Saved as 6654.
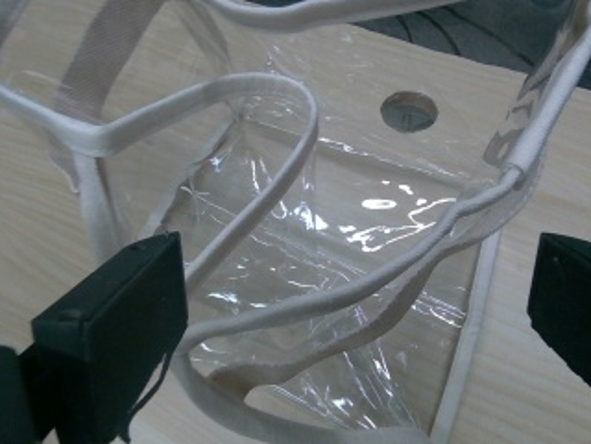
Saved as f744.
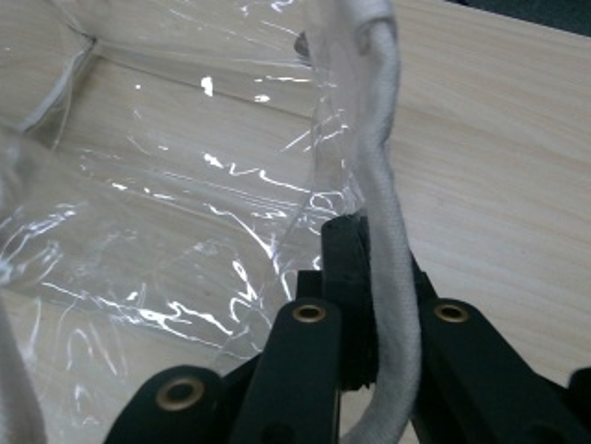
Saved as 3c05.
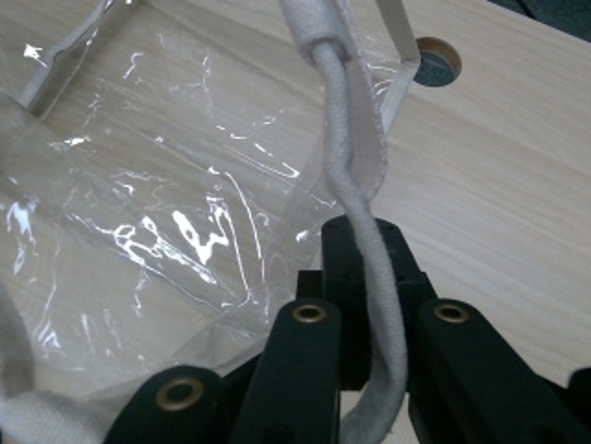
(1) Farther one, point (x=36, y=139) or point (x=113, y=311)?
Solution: point (x=36, y=139)
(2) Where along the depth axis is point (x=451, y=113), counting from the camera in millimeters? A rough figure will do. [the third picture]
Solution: 303
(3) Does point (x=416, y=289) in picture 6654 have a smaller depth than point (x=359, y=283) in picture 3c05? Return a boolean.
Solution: false
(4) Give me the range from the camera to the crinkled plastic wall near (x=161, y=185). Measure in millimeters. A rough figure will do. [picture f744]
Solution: 289
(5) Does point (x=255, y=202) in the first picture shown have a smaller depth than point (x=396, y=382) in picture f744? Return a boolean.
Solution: false
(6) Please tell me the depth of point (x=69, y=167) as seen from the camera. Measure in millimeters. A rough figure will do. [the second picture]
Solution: 300
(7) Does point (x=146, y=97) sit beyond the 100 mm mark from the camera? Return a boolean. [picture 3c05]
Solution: true
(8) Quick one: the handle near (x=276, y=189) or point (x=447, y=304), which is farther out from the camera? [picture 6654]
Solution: handle near (x=276, y=189)
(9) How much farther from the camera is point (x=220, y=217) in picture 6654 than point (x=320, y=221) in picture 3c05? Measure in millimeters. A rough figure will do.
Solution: 47
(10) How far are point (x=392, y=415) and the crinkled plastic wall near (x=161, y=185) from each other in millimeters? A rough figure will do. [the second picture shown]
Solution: 252
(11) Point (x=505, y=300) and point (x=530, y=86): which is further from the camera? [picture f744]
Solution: point (x=530, y=86)
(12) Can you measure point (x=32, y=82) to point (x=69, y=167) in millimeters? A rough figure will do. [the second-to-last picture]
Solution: 92
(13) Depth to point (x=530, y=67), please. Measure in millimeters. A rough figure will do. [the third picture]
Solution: 314
